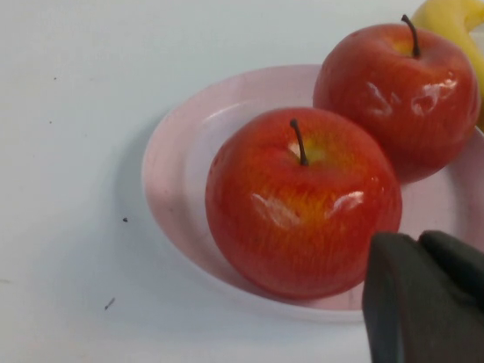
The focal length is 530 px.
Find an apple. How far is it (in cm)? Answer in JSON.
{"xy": [301, 187], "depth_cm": 18.8}
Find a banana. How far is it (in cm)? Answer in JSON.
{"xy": [450, 13], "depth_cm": 33.9}
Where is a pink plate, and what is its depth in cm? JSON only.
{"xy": [450, 202], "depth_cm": 27.1}
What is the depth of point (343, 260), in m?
0.191
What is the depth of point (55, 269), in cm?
25.8
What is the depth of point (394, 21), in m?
0.419
